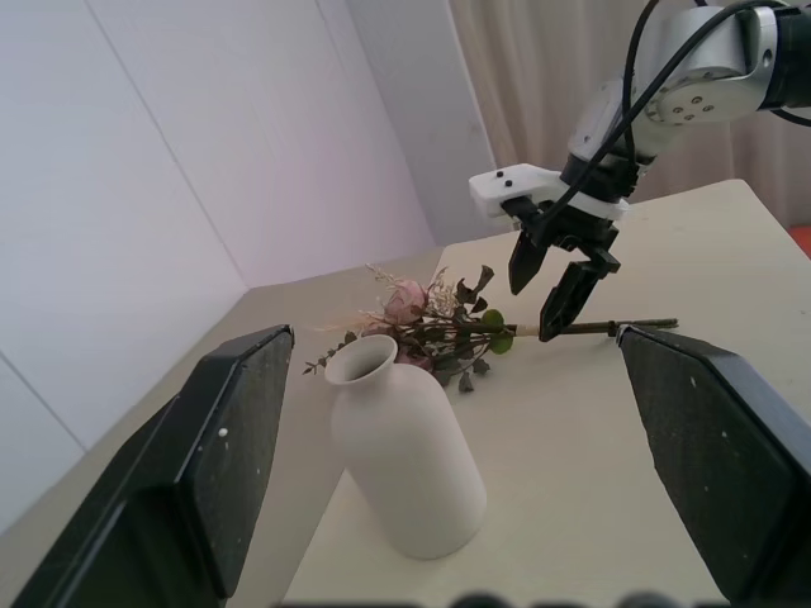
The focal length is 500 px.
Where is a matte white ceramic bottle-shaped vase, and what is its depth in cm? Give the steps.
Position in the image: (398, 436)
Edge pixels: (353, 342), (453, 551)
Apparent span = sqrt((453 - 353)^2 + (551 - 342)^2) = 232 px
Real span ≈ 15.8 cm
Depth = focal length * real span / apparent span = 500 * 15.8 / 232 = 34.1 cm
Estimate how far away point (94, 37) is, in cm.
75.2
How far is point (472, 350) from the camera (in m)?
0.486
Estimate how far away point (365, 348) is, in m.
0.332
